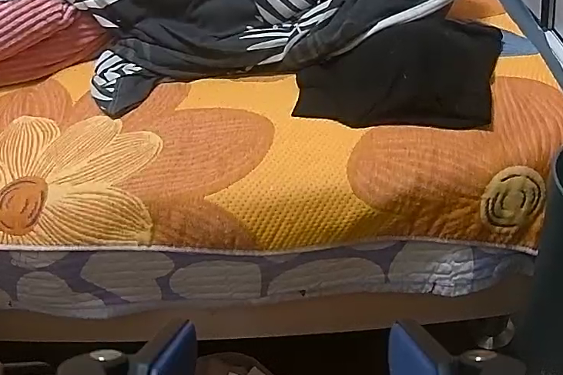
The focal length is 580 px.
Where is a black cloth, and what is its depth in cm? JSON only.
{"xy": [427, 70], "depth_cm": 60.6}
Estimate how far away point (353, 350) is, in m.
0.86
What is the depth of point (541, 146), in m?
0.56
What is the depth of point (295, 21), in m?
0.72
